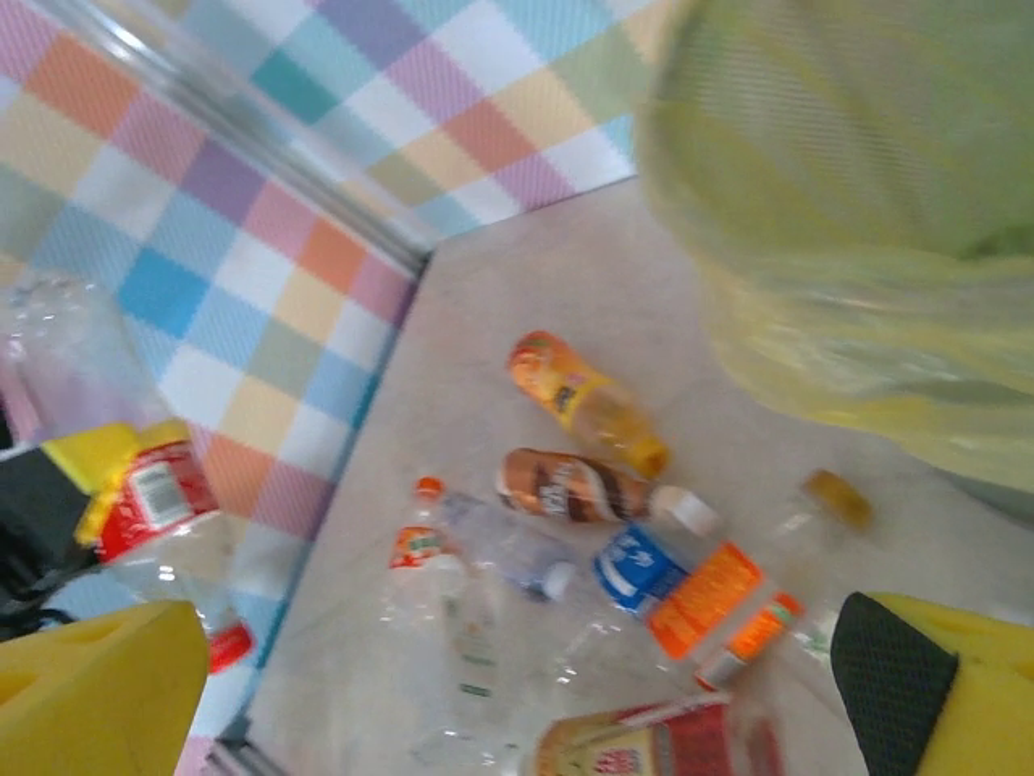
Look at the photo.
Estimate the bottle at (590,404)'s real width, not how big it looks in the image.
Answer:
2 inches
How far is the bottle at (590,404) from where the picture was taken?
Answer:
21 inches
